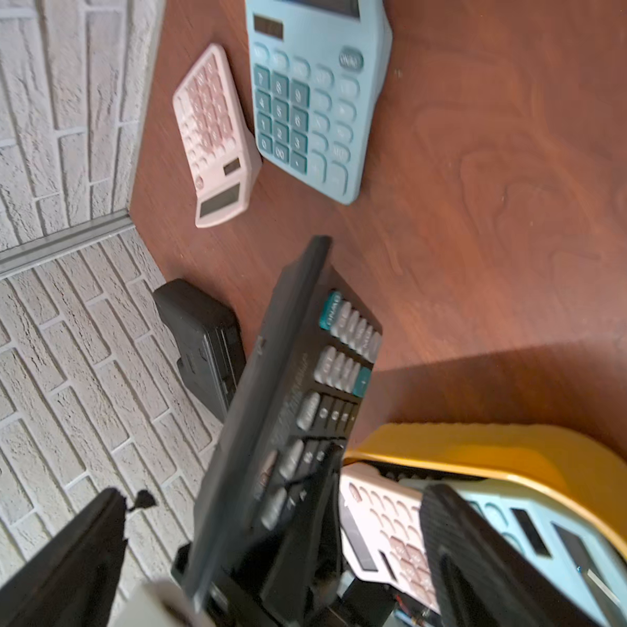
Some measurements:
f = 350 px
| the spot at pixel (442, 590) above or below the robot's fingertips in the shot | Below |
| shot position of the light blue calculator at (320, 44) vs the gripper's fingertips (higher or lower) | Higher |
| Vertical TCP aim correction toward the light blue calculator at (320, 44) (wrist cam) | Up |
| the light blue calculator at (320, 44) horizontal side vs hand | Right |
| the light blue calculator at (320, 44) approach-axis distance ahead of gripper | 210 millimeters |
